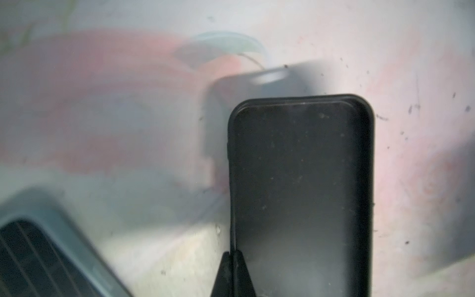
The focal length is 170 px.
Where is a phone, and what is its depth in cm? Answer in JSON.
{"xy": [300, 142], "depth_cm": 10.6}
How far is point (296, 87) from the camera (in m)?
0.10
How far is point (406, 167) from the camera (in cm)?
12.1
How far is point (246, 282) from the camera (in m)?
0.07
